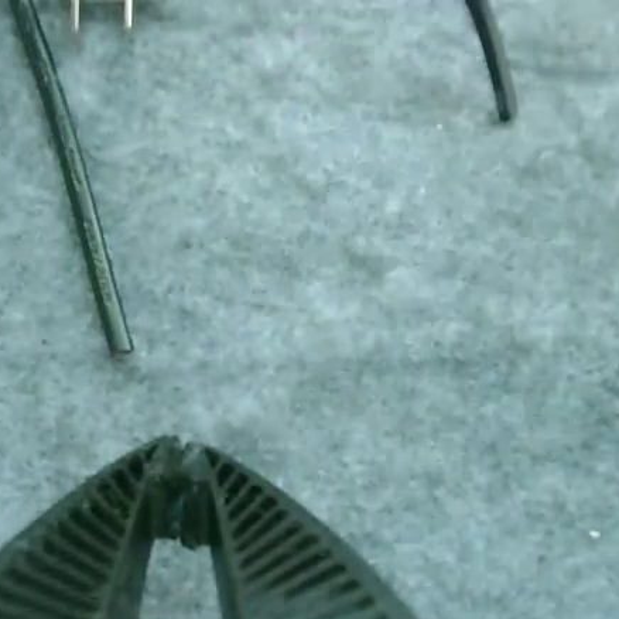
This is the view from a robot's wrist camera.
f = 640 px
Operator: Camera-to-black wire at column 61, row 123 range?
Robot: 5.8 inches.
